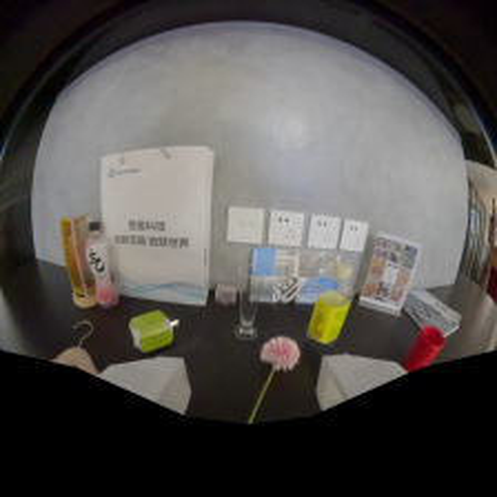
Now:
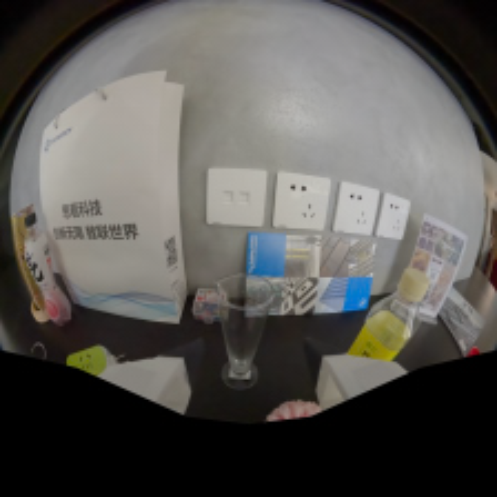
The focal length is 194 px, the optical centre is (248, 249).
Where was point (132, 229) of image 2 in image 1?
[185, 241]
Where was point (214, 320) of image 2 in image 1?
[229, 303]
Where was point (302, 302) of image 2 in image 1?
[287, 294]
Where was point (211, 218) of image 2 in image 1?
[230, 238]
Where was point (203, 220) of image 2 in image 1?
[223, 239]
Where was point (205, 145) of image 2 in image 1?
[226, 191]
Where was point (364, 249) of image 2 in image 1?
[331, 258]
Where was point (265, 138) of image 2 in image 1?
[263, 188]
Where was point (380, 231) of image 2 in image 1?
[343, 246]
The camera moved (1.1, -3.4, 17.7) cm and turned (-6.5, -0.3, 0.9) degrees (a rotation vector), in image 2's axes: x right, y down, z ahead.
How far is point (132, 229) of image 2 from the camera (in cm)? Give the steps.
Same point in image 1: (185, 241)
Lens distortion: too large to triangulate
Depth ≈ 20.3 cm
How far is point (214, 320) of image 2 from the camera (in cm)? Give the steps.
Same point in image 1: (229, 303)
Lens distortion: small
With the camera's turn undone = (229, 303) rotated by (6.5, 0.3, -0.9) degrees = (231, 280)
Disparity in y = 280 − 320 = -40 px
Pixels from centre = 280 − 249 = 31 px
Depth = (focal length × move down − pixels from centre × move ahead) ÷ disparity = (194 × (-3.4) − 31 × 17.7) ÷ (-40) = (-659.6 − 548.7) ÷ (-40) = -1208.3 ÷ (-40) = 30.2 cm
